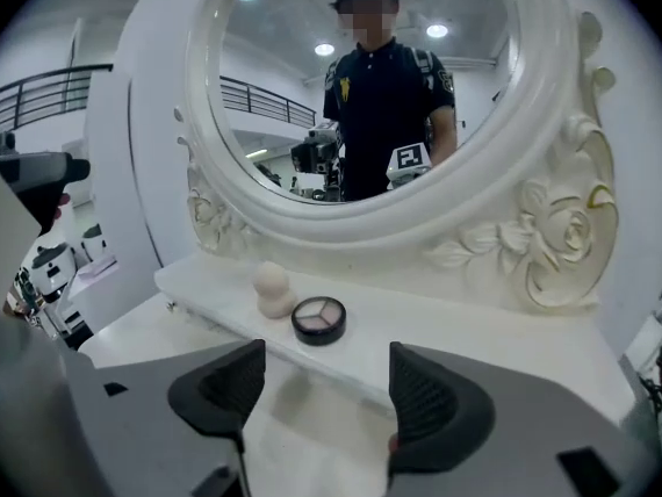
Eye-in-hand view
The maximum extent of the beige makeup sponge is roughly 0.060 m.
The estimated width of the beige makeup sponge is 0.035 m.
For the round black eyeshadow compact, the width is 0.047 m.
The round black eyeshadow compact lies at roughly 0.150 m from the camera.
Looking through the camera, the beige makeup sponge is about 0.165 m away.
